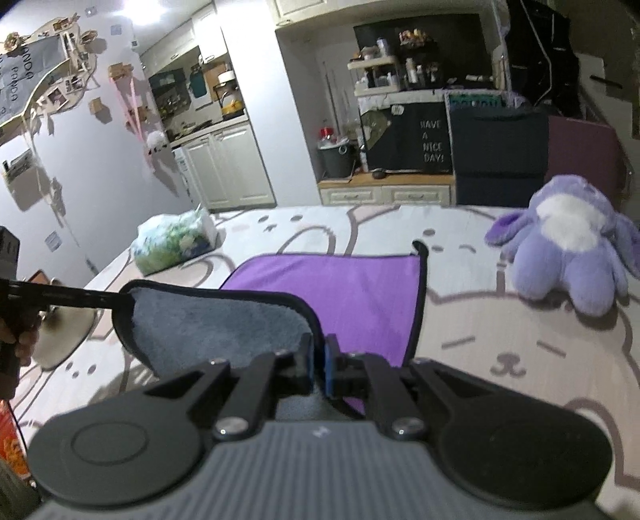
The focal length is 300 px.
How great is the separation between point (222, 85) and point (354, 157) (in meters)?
1.288

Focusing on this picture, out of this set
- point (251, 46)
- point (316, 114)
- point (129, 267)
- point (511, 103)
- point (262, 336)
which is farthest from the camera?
point (316, 114)

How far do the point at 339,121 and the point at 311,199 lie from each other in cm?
71.9

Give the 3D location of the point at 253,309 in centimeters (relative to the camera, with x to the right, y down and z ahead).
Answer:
(-4.0, 2.3, 17.5)

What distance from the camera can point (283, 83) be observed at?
1804mm

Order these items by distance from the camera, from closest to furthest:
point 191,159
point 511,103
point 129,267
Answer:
point 129,267, point 511,103, point 191,159

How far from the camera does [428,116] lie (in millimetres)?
1661

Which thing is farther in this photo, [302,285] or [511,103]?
[511,103]

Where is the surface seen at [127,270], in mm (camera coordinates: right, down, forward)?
(-464, -2, 611)

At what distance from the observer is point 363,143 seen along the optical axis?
2106mm

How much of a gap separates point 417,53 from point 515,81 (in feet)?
2.211

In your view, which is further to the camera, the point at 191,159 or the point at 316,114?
the point at 191,159

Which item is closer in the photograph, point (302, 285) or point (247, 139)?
point (302, 285)

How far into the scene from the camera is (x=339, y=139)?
2123 mm

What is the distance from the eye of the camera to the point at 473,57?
4.933 feet

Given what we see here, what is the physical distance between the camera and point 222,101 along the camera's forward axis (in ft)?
7.650

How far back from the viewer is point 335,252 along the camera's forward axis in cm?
45.1

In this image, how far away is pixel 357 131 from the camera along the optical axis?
6.850 feet

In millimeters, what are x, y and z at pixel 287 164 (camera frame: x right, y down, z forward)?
(-263, -844, 2240)

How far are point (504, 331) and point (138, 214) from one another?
1.270 m

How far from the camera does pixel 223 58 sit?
1.959 meters

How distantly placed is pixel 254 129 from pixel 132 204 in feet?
4.674

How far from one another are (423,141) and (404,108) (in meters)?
0.261
